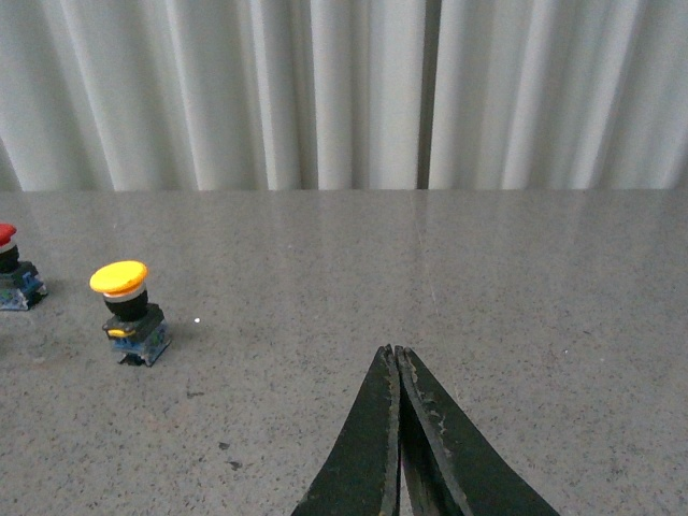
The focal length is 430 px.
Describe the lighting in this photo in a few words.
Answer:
Fairly even, soft lighting
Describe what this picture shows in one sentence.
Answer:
Dark gripper fingers point over a speckled grey surface, with a yellow-topped device and a partly cut-off red-topped one at the left and a pale, curtain-like backdrop behind.
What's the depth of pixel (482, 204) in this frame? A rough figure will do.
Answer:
About 629 millimetres
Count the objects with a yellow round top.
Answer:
One
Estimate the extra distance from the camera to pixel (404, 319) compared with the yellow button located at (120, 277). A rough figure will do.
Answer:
About 82 millimetres
